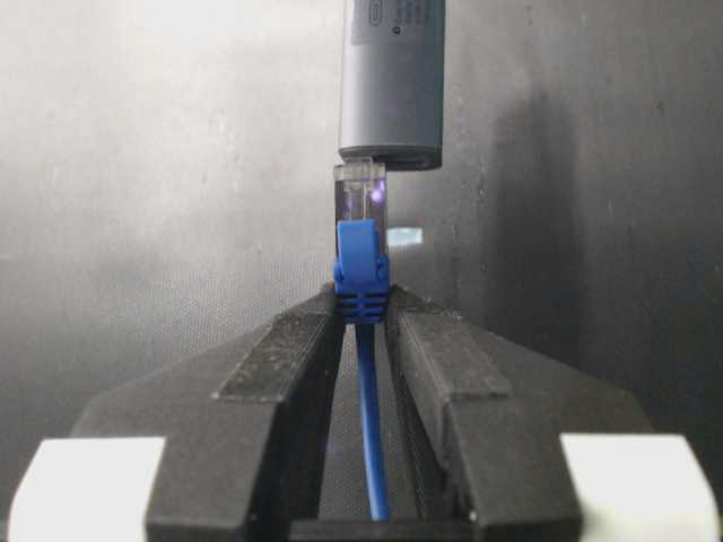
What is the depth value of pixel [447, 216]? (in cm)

23.8 centimetres

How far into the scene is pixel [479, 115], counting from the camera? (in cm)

24.9 centimetres

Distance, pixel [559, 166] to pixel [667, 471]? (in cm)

17.5 centimetres

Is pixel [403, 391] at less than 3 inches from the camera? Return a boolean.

false

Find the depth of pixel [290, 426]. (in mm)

85 millimetres

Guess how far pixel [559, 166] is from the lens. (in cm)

24.0 centimetres

